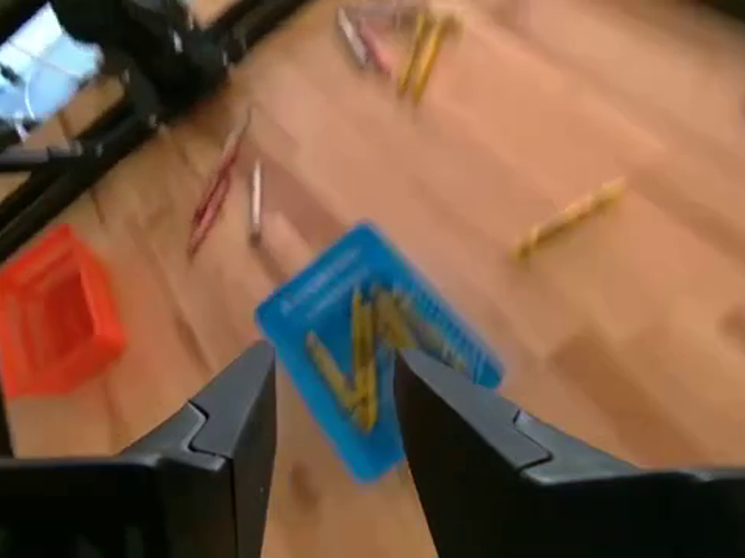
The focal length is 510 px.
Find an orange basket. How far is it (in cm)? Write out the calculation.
Location: (59, 330)
Endpoints: (30, 247), (71, 389)
Size in pixels = √((71 - 30)² + (389 - 247)²) = 148 px
True size ≈ 15.8 cm
Depth = focal length · true size / size in pixels = 510 · 15.8 / 148 = 54.4 cm
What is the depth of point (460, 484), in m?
0.075
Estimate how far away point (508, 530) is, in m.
0.062
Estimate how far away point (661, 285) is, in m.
0.339
